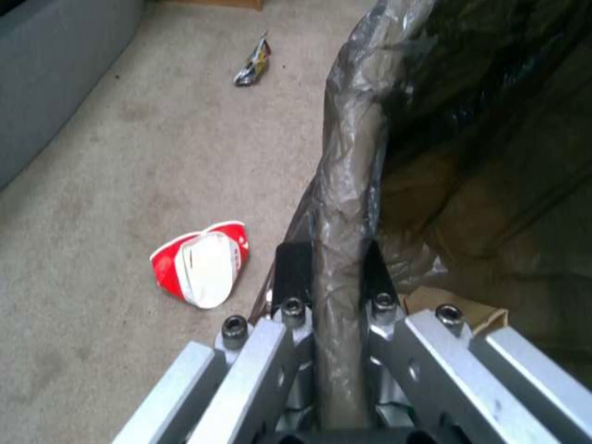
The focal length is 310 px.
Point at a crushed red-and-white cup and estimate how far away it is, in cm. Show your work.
Pixel: (198, 266)
Edges: (158, 284), (248, 254)
Apparent size = √((248 - 158)² + (284 - 254)²) = 95 px
True size ≈ 14.7 cm
Depth = focal length × true size / apparent size = 310 × 14.7 / 95 = 48.0 cm
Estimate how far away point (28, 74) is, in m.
0.61
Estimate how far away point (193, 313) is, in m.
0.48
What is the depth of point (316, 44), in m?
1.05
